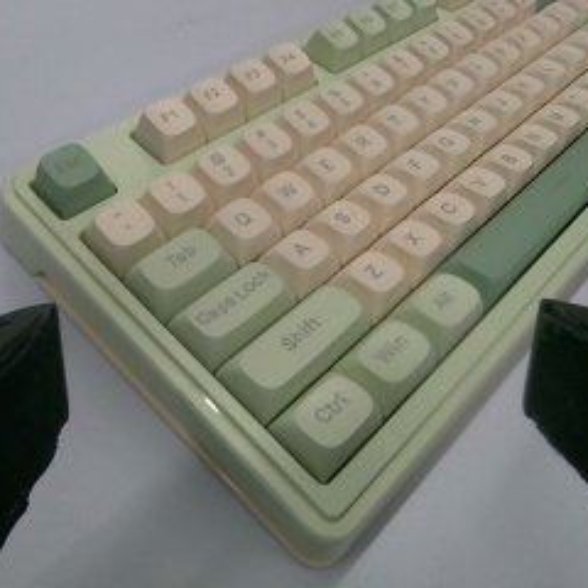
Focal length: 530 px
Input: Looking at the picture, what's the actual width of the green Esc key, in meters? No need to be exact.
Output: 0.02
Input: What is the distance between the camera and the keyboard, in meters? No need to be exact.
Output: 0.15
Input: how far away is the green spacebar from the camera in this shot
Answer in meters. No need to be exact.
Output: 0.16
